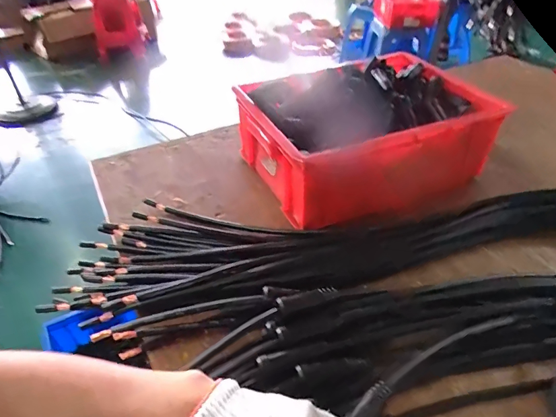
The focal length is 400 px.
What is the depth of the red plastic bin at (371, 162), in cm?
72.0
